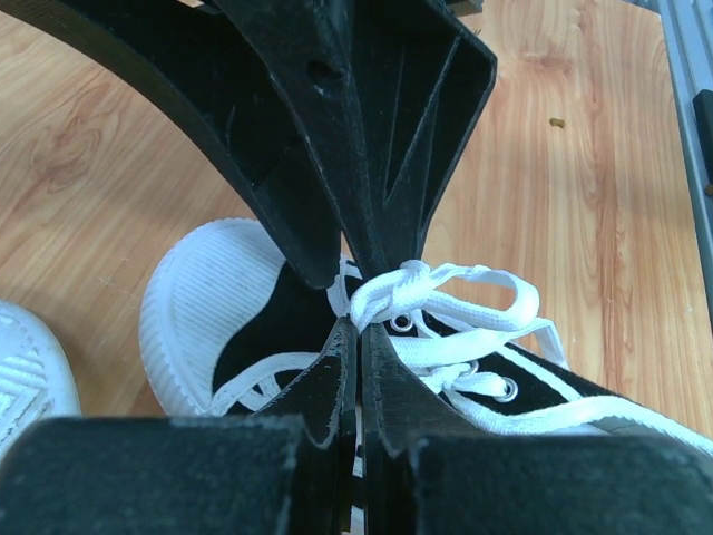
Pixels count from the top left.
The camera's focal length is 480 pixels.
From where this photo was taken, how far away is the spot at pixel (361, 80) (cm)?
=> 11.9cm
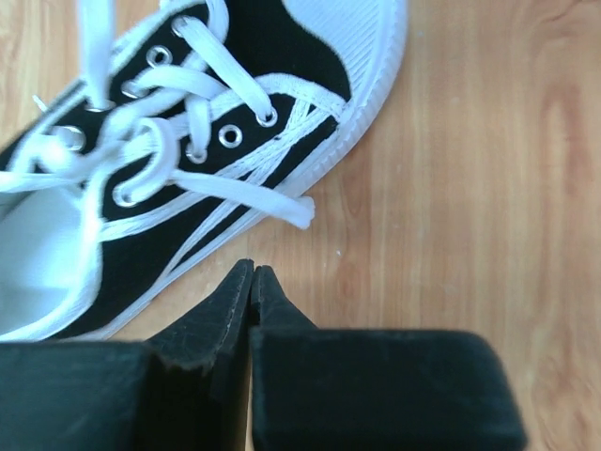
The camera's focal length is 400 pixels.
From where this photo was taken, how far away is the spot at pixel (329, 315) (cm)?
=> 20.4cm
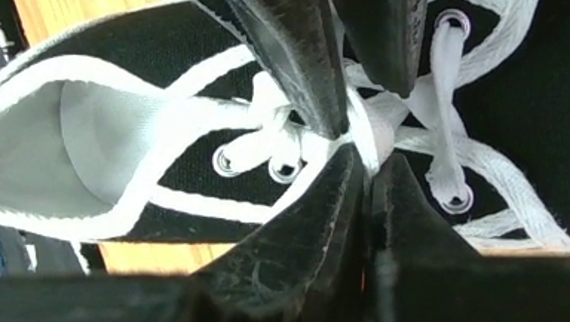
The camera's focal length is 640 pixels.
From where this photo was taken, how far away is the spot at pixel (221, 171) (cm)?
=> 16.9cm
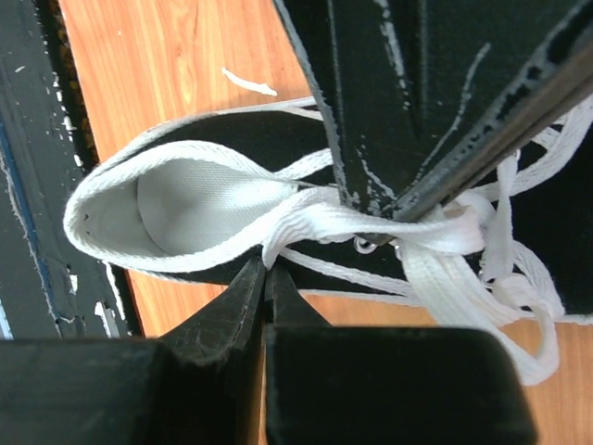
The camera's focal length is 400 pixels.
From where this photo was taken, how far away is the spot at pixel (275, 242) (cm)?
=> 12.8cm
